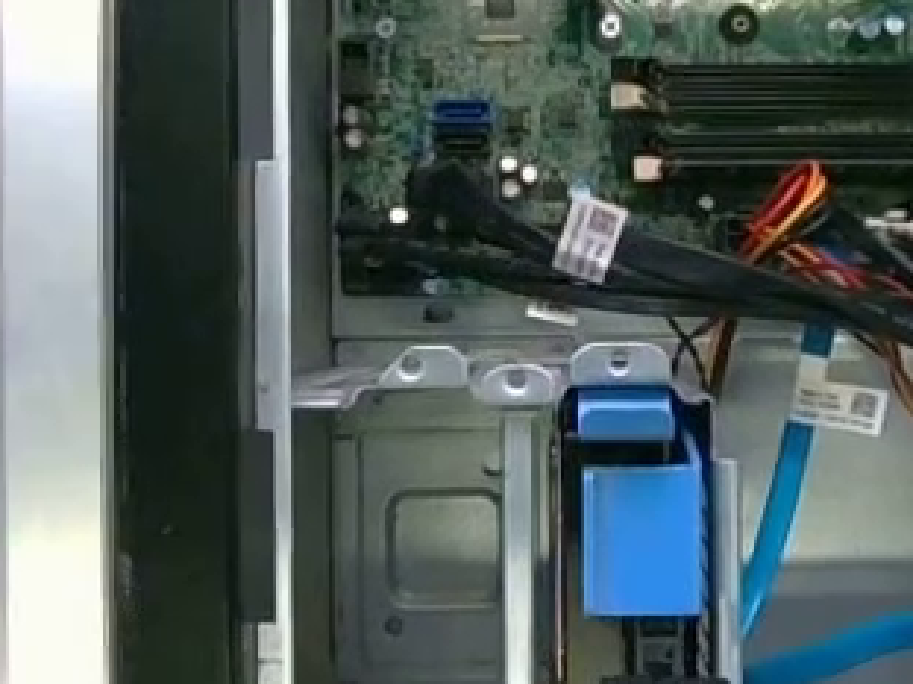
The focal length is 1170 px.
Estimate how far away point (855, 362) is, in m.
0.306
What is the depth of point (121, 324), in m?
0.185
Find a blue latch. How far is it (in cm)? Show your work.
Location: (644, 512)
Edges: (637, 387), (647, 616)
Size in the image = √((647 − 637)² + (616 − 387)²) = 229 px
Physical size ≈ 4.0 cm
Distance = focal length × physical size ÷ size in the image = 1170 × 4.0 ÷ 229 = 20.4 cm
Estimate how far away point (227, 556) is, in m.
0.186
